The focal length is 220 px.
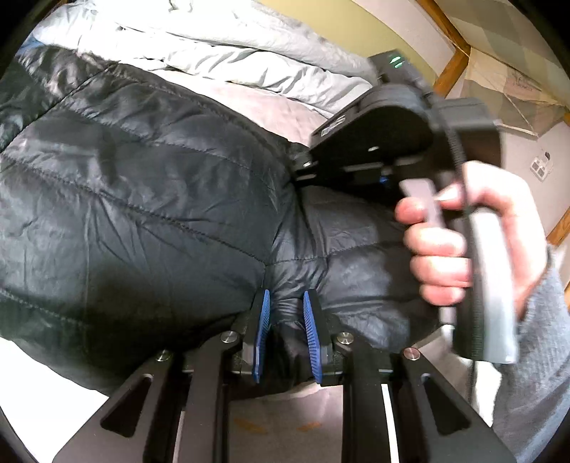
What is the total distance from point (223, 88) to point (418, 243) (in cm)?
49.5

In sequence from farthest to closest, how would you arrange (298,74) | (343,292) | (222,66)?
(298,74) > (222,66) > (343,292)

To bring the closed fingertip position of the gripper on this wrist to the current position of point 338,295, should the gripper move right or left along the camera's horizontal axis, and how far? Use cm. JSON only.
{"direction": "right", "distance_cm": 3.2}

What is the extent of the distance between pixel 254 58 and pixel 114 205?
1.835ft

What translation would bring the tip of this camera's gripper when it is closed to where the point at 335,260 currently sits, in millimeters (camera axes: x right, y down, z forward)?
(32, -22, 4)

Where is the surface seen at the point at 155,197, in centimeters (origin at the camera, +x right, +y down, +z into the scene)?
(-6.1, -2.0, 8.9)

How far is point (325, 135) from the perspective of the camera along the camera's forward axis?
4.73 inches

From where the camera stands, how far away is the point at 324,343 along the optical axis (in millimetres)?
74

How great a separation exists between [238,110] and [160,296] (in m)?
0.352

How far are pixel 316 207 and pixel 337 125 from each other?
0.200ft

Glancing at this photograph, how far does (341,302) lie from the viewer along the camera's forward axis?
4.84 inches

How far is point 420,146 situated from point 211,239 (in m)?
0.123

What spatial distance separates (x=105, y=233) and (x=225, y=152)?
81 millimetres

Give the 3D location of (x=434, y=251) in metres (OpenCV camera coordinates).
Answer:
(0.081, 0.007, 0.099)

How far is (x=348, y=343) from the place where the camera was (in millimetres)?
74

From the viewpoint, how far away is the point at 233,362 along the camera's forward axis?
67 millimetres

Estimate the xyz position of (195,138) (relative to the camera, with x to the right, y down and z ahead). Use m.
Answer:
(-0.051, -0.058, 0.107)

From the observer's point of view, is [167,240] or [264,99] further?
[264,99]

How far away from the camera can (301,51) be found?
0.437 m

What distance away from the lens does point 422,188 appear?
0.359 ft

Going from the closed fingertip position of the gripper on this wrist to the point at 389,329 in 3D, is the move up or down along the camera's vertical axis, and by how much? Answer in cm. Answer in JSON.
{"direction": "down", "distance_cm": 1.9}

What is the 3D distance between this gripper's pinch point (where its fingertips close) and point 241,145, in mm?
100

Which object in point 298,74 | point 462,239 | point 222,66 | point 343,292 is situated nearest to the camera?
point 462,239

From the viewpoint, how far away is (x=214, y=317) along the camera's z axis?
0.328 ft

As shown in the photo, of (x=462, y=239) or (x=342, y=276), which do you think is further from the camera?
(x=342, y=276)

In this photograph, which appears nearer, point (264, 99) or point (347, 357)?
point (347, 357)

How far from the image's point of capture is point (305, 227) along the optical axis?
0.144m
